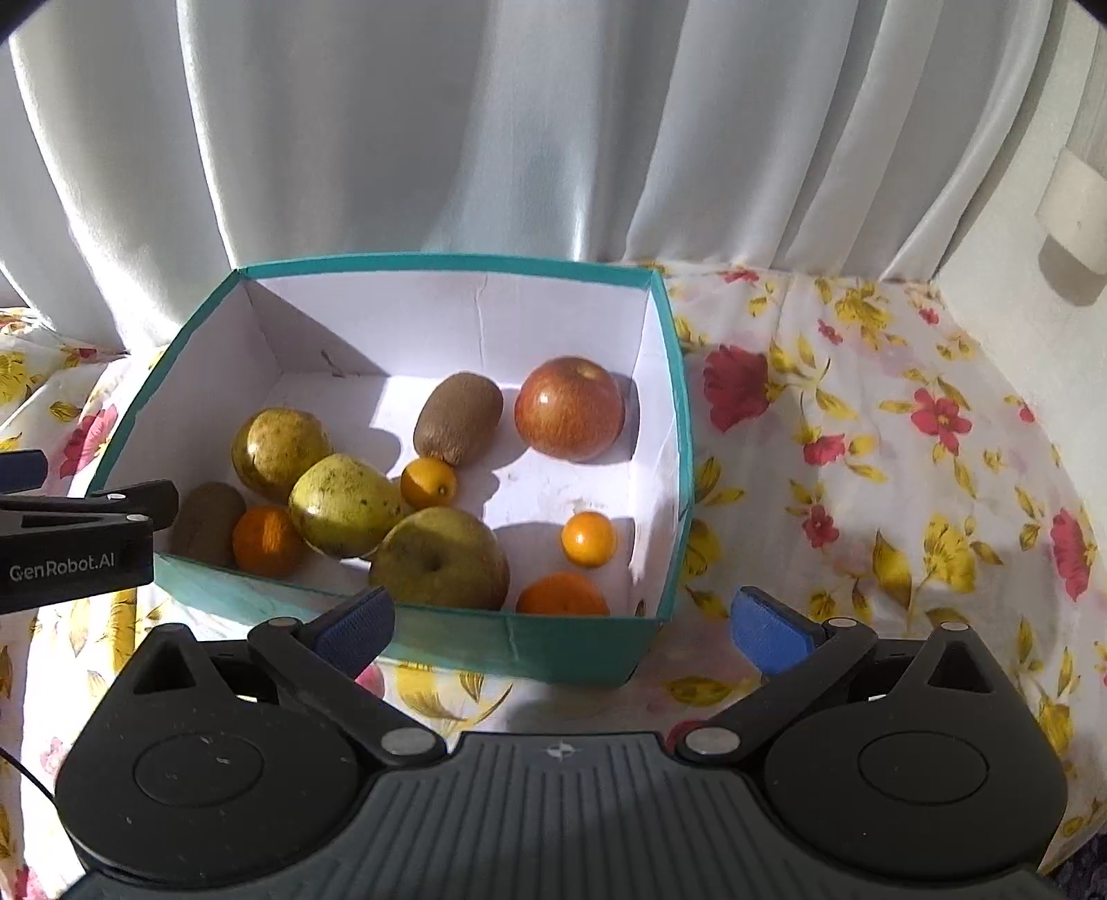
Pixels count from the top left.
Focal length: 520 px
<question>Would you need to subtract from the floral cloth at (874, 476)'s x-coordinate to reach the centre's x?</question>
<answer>Yes.</answer>
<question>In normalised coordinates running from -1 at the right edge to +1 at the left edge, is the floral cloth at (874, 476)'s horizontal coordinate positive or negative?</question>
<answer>Negative.</answer>
